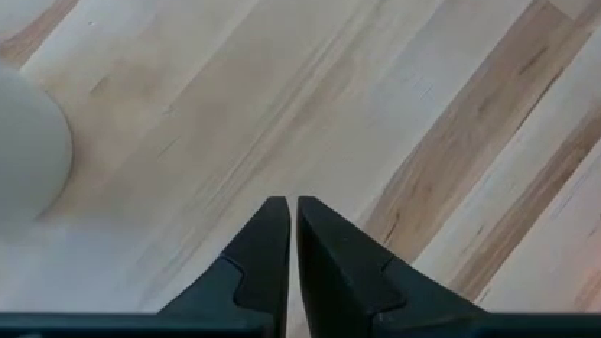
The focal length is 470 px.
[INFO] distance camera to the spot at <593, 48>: 0.315 metres
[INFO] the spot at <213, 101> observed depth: 0.288 metres
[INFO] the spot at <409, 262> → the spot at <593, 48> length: 0.182 metres
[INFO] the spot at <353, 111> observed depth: 0.298 metres
